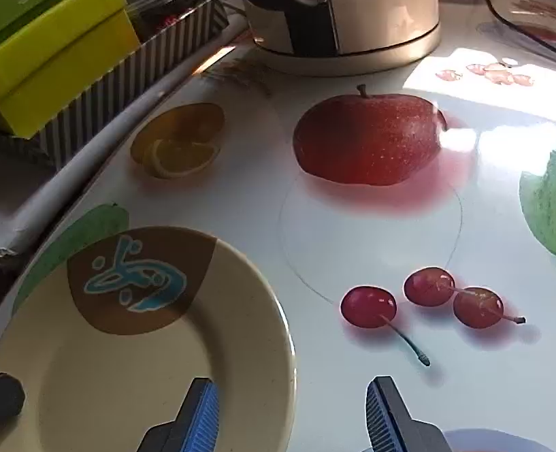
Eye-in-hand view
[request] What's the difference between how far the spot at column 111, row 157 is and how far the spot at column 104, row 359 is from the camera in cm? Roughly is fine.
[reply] 11 centimeters
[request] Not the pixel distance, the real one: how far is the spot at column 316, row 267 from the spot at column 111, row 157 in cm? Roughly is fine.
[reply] 17 centimeters
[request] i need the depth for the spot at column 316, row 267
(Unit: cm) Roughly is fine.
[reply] 17 centimeters
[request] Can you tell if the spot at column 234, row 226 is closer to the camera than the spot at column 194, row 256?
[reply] nope
